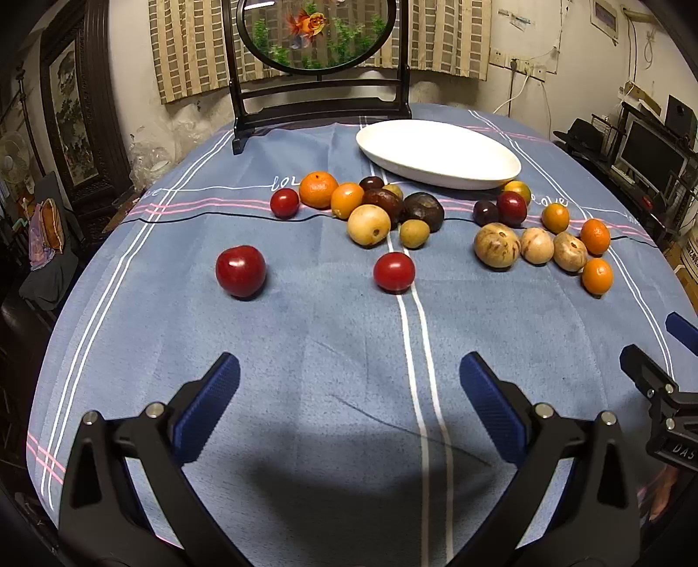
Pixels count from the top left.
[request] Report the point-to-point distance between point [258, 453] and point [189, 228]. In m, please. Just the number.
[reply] 0.252
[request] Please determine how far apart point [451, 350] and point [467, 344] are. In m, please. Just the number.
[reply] 0.013
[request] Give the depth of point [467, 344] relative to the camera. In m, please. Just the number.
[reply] 0.172
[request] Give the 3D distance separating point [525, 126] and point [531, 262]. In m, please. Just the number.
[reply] 0.592
